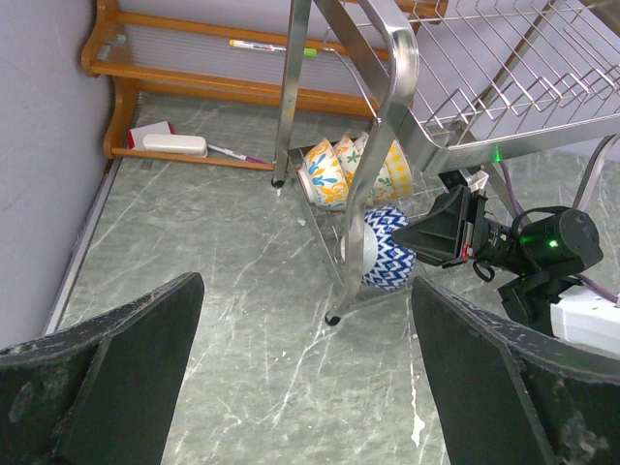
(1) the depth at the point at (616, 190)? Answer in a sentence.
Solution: Relative to the camera, the point at (616, 190) sits at a depth of 82.3 centimetres.
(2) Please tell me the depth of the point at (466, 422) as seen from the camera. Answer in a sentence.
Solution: Looking through the camera, the point at (466, 422) is about 10.3 centimetres away.
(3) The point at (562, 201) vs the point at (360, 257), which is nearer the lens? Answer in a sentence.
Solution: When the point at (562, 201) and the point at (360, 257) are compared by distance to the camera, the closer is the point at (360, 257).
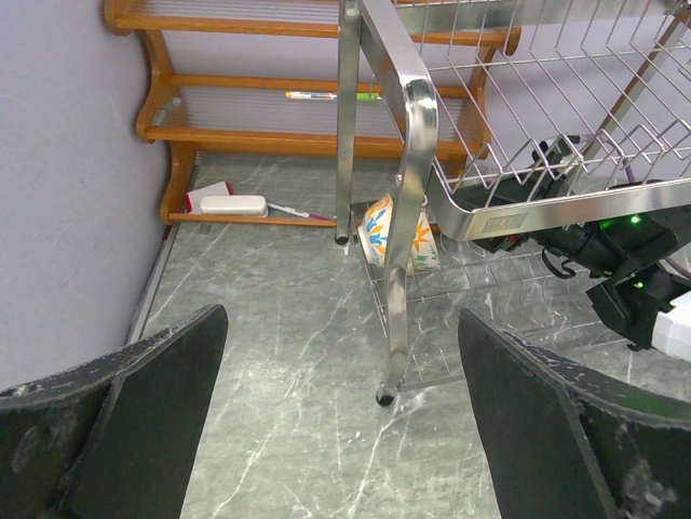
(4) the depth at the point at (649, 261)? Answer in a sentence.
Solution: Relative to the camera, the point at (649, 261) sits at a depth of 42.0 centimetres.
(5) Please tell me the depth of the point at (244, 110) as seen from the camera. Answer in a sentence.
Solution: Looking through the camera, the point at (244, 110) is about 70.5 centimetres away.
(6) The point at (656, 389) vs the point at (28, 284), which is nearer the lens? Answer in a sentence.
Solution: When the point at (656, 389) and the point at (28, 284) are compared by distance to the camera, the closer is the point at (28, 284).
